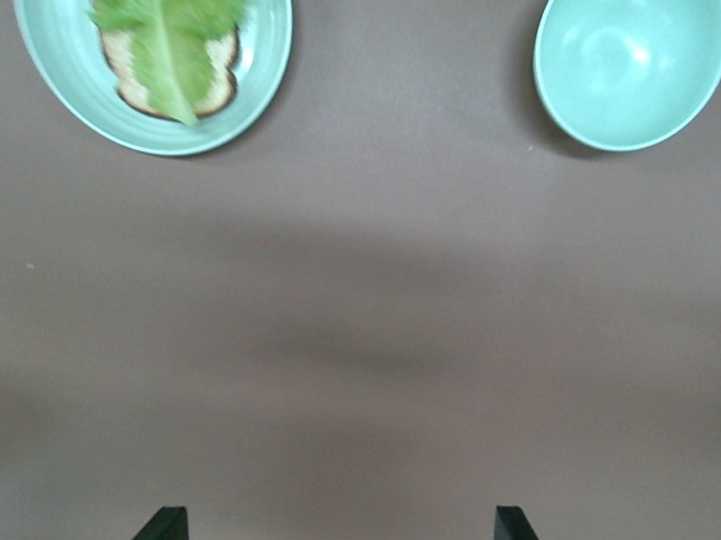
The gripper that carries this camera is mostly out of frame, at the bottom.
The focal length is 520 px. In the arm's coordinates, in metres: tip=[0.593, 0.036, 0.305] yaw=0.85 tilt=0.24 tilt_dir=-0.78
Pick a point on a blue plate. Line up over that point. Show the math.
Blue plate: pixel (59, 34)
Where the gripper would land: (367, 278)
Error right in the image ≈ -0.229 m
Error up in the image ≈ 0.197 m
Image right, in the arm's axes = (cos(yaw), sin(yaw)) = (cos(0.85), sin(0.85)) = (0.660, 0.751)
Image up, in the arm's axes = (-sin(yaw), cos(yaw)) = (-0.751, 0.660)
Move = error right × image right + error up × image up = -0.229 × (0.660, 0.751) + 0.197 × (-0.751, 0.660) = (-0.299, -0.042) m
Goal = tip + move = (0.593, 0.036) + (-0.299, -0.042) = (0.294, -0.006) m
Distance to move = √((-0.299)² + (-0.042)²) = 0.302 m
Lined up before the move (within 0.02 m)? 0.302 ≥ 0.02, so no
